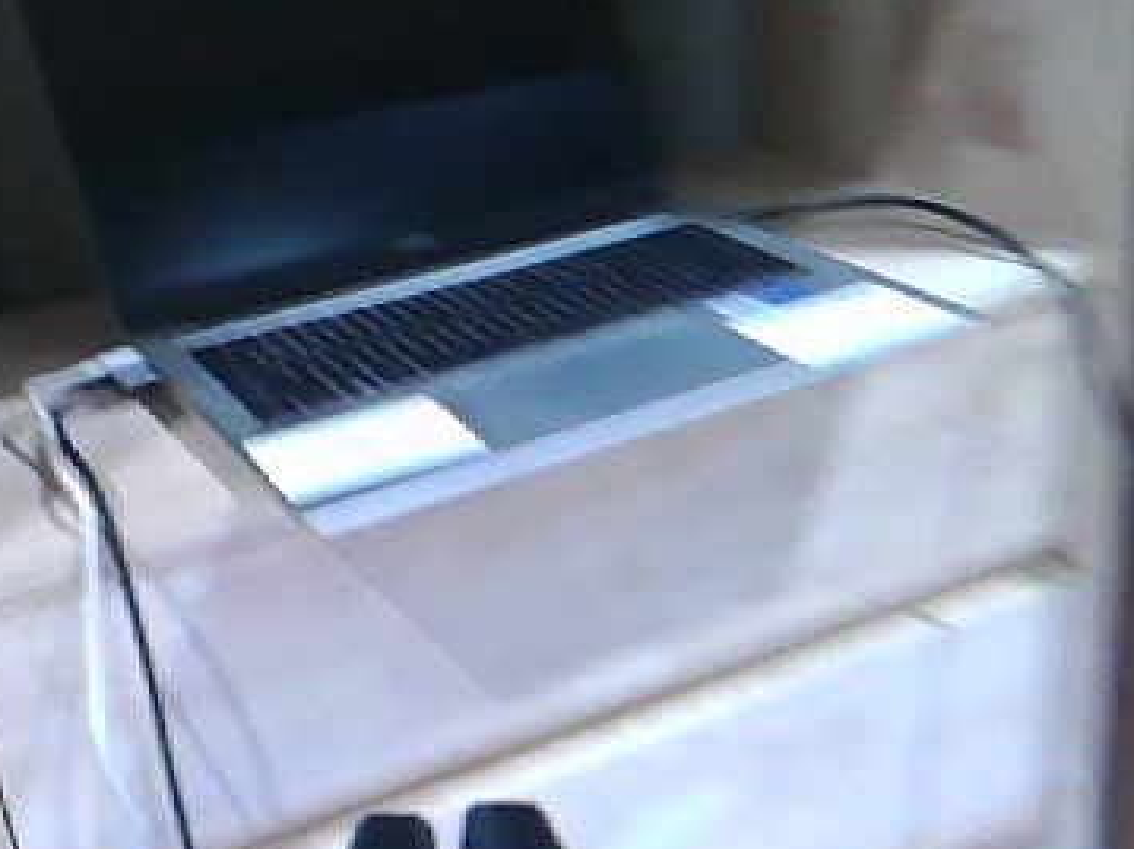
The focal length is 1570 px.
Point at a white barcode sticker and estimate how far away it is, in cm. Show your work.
Position in the image: (381, 441)
Edges: (262, 474), (462, 423)
Apparent size = √((462 - 262)² + (474 - 423)²) = 206 px
Physical size ≈ 8.1 cm
Distance = focal length · physical size / apparent size = 1570 · 8.1 / 206 = 61.7 cm
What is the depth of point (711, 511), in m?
0.710
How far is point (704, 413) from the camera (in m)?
0.598
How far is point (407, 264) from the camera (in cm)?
78.7
